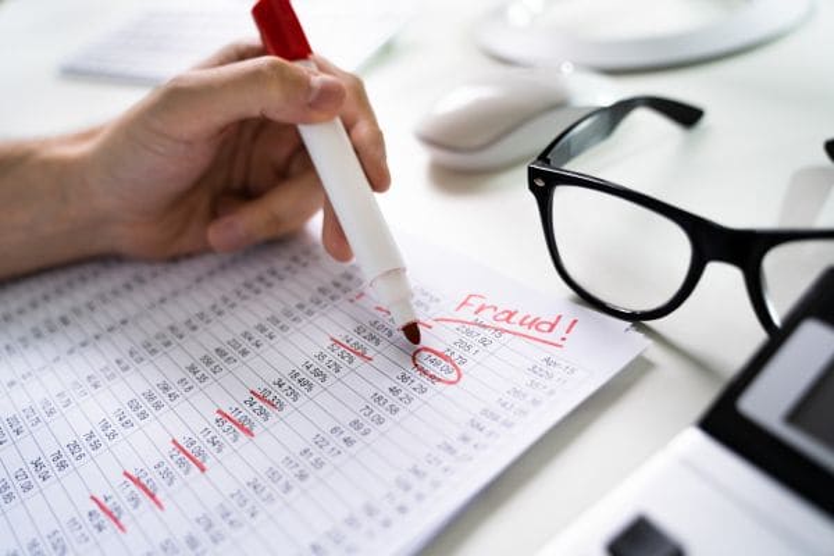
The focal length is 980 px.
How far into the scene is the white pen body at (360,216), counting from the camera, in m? Roughly 0.349 meters from the viewpoint.
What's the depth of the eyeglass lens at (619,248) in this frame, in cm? The eyeglass lens at (619,248) sits about 37.0 centimeters away.
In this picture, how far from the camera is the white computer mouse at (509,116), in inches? 16.4 inches from the camera.
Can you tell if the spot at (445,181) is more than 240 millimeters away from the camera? yes
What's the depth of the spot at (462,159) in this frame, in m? It's 0.426 meters away.
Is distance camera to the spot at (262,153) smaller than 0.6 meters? yes
